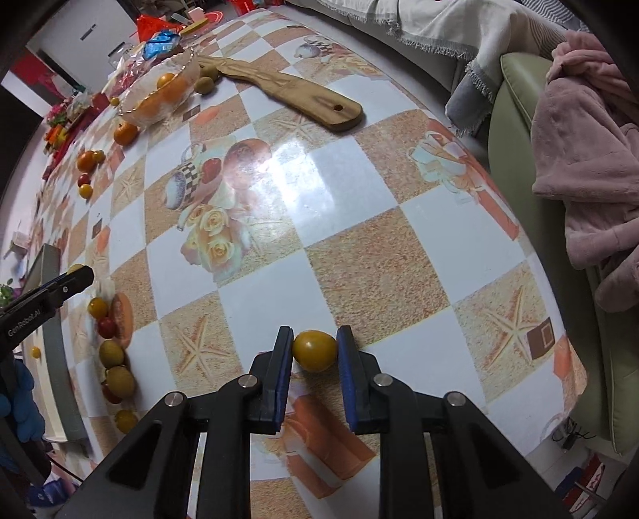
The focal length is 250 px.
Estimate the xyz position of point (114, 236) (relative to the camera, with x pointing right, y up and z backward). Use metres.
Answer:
(-0.209, 0.039, -0.193)

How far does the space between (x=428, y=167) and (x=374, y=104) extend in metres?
0.071

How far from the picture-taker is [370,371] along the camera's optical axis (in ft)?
0.269

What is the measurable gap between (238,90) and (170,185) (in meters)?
0.129

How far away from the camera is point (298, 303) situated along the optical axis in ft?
0.461

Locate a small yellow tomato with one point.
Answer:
(315, 349)

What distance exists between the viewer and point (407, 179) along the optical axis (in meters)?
0.139

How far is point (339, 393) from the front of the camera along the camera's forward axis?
125mm

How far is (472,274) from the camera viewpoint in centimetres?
11.9

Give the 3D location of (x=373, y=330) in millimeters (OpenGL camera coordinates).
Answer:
(33, -31, -129)

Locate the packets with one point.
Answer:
(159, 38)

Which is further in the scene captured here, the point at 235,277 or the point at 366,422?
the point at 235,277

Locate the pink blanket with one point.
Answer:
(590, 159)

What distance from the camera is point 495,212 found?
0.120 metres

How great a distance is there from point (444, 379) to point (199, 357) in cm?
15.2

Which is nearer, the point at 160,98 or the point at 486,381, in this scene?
the point at 486,381

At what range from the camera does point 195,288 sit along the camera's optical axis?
0.514 feet

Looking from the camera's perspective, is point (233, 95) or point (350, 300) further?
point (233, 95)

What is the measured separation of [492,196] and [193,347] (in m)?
0.223

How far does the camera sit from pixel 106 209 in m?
0.208
